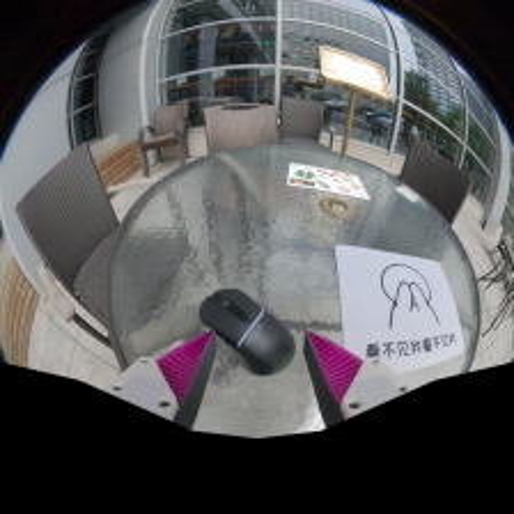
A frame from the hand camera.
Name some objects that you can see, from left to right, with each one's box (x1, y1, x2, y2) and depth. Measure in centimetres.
- wooden bench: [96, 140, 142, 188], 205.4 cm
- wicker chair: [138, 99, 188, 177], 219.7 cm
- wicker chair: [204, 103, 280, 154], 109.4 cm
- wicker chair: [282, 96, 324, 147], 197.7 cm
- colorful printed card: [287, 163, 369, 200], 49.5 cm
- beige ring: [319, 197, 353, 220], 40.5 cm
- white paper with drawing: [335, 246, 464, 374], 22.9 cm

